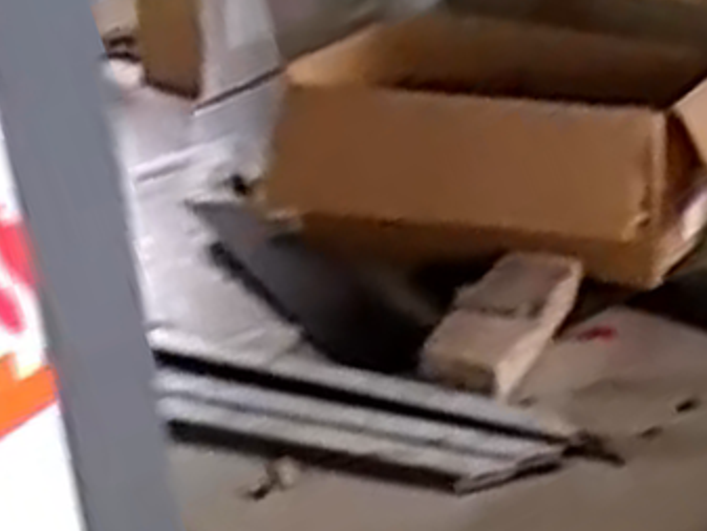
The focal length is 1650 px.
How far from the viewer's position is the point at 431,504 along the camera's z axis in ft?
3.92

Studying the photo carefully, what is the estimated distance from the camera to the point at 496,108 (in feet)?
4.89

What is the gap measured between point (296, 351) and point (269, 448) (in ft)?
0.38

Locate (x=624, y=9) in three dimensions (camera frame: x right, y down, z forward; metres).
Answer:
(0.282, -0.267, 1.709)

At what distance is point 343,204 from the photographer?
1.58m

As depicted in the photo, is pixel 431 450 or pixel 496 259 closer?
pixel 431 450

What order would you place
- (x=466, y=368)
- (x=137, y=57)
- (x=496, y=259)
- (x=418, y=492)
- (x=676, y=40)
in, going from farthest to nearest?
(x=137, y=57) > (x=676, y=40) > (x=496, y=259) > (x=466, y=368) > (x=418, y=492)

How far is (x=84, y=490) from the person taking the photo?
0.840 feet

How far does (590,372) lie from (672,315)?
0.390 feet

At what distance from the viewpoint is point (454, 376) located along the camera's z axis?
1.35m

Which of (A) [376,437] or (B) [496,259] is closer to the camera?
(A) [376,437]

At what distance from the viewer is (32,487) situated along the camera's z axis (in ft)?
0.80

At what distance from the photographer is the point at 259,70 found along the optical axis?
1.75 meters

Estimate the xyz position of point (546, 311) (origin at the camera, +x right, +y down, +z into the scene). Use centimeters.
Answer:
(16.8, 4.0, 143.2)

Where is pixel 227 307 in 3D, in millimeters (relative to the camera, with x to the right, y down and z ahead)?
(-113, 38, 1509)

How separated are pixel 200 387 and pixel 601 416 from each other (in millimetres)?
333

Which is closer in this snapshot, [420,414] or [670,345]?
[420,414]

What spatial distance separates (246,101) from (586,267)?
0.44 m

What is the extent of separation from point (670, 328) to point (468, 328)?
0.21 m

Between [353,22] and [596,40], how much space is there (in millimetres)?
264

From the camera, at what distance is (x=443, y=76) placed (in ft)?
5.78

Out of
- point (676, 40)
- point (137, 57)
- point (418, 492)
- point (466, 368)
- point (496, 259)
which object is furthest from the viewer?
point (137, 57)

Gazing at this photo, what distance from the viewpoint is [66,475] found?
250mm
